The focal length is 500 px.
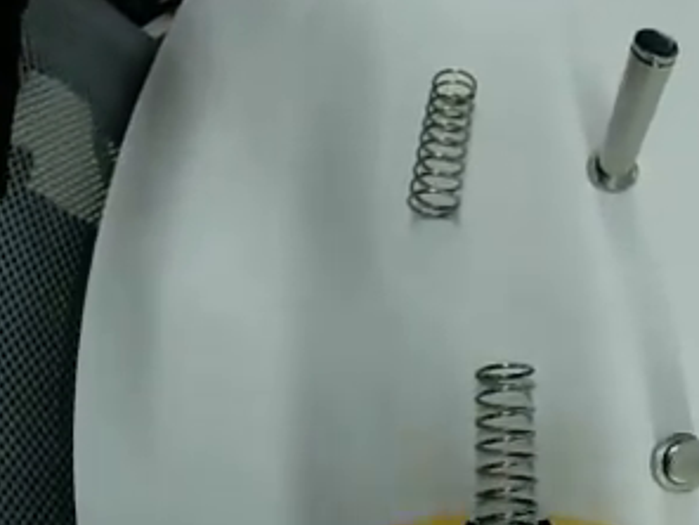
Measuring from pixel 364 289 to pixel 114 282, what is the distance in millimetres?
101

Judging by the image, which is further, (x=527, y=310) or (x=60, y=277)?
(x=60, y=277)

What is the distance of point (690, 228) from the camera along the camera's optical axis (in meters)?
0.131

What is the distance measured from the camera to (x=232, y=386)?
149mm

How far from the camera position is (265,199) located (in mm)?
174

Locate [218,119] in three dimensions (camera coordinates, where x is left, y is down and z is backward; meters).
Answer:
(0.057, -0.059, -0.199)

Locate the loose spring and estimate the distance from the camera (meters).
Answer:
(447,140), 0.165 meters

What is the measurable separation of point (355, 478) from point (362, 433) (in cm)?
1.3

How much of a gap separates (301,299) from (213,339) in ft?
0.106

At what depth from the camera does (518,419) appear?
0.123 meters

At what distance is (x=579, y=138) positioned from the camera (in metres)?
0.154

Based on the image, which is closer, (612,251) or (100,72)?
(612,251)

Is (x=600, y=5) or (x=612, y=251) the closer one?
(x=612, y=251)

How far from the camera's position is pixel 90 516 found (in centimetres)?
14.5

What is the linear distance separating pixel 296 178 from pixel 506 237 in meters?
0.075

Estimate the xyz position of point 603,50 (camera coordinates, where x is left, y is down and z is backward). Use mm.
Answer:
(-95, -88, -169)

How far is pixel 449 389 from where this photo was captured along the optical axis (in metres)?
0.131

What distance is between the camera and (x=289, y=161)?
179mm
